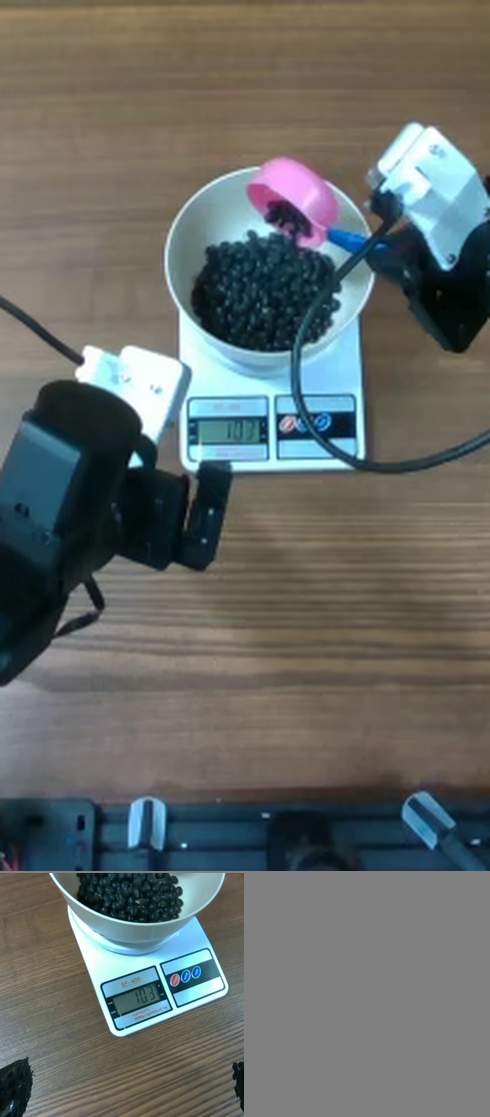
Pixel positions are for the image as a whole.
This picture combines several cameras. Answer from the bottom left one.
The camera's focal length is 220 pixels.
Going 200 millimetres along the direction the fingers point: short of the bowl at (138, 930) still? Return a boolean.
false

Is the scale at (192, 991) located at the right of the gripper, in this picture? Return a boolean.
true

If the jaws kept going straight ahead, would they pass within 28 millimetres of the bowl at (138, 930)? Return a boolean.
false

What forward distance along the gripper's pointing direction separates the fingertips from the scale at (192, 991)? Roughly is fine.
0.16 metres

